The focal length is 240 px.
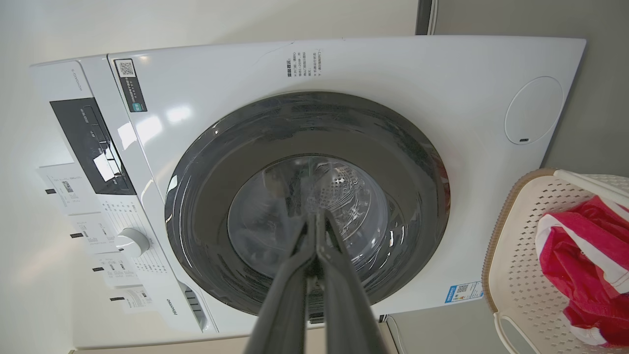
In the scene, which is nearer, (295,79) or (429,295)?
(295,79)

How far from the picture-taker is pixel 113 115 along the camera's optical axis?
0.338 meters

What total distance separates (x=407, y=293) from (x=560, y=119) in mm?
451

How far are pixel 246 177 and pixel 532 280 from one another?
0.532 metres

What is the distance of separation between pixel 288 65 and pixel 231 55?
0.073m

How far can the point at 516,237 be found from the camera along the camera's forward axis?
399mm

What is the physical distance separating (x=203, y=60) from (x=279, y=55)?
0.319 ft

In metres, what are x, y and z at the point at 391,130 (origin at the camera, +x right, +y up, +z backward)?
(0.100, 0.060, -0.313)

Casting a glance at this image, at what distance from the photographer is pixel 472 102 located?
1.137 feet

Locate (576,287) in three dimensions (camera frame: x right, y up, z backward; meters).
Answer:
(0.380, -0.160, -0.331)

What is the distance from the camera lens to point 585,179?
0.290 meters

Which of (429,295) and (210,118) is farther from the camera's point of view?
(429,295)

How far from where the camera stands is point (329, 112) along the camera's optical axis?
0.983 ft

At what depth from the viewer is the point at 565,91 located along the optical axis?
1.144 feet

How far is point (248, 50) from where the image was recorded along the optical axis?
303mm

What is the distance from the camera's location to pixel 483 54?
0.315 m

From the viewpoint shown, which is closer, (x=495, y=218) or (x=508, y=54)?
(x=508, y=54)

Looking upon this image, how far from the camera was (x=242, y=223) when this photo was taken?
43.4cm

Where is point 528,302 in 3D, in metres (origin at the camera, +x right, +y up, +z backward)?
(0.378, -0.221, -0.413)

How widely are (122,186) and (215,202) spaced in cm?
17.0

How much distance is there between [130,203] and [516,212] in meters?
0.636
